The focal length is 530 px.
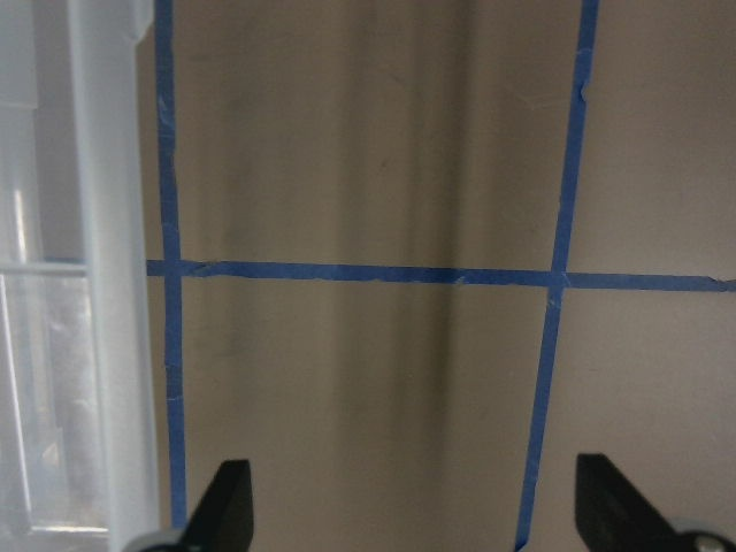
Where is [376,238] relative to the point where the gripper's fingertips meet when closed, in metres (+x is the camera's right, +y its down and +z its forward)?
(-0.008, -0.080, 0.166)

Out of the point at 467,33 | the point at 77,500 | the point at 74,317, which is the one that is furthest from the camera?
the point at 77,500

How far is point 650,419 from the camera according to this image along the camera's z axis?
0.37 metres

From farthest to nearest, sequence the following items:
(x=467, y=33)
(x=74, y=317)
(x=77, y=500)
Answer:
1. (x=77, y=500)
2. (x=74, y=317)
3. (x=467, y=33)

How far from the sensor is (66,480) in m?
0.35

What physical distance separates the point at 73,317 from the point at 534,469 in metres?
0.32

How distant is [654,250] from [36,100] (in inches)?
14.84

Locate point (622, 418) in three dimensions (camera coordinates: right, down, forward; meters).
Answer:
(0.172, 0.097, 0.364)

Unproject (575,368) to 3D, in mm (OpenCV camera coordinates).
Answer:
(135, 61, 353)

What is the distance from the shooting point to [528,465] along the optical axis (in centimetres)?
36.8

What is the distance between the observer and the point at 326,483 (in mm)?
361

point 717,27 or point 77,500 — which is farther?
point 77,500

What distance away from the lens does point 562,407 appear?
35.9cm

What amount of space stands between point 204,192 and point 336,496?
0.715 feet

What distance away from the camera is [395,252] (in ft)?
1.08

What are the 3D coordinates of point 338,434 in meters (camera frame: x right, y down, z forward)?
(-0.021, 0.105, 0.354)

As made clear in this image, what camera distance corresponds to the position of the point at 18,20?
28.6 cm

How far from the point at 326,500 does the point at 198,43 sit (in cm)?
29.7

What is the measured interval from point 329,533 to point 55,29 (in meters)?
0.35

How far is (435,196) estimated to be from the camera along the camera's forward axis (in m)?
0.32

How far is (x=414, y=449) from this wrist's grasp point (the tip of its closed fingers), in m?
0.21

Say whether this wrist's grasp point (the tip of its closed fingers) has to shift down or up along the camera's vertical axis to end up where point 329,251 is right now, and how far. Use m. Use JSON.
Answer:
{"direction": "up", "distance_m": 0.073}

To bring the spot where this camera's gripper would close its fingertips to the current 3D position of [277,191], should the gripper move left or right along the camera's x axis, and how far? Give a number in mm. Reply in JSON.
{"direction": "left", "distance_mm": 66}

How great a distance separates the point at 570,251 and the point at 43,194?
317mm

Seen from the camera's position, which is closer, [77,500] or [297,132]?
[297,132]

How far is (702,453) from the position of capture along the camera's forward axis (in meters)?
0.37

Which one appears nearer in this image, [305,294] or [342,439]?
[305,294]
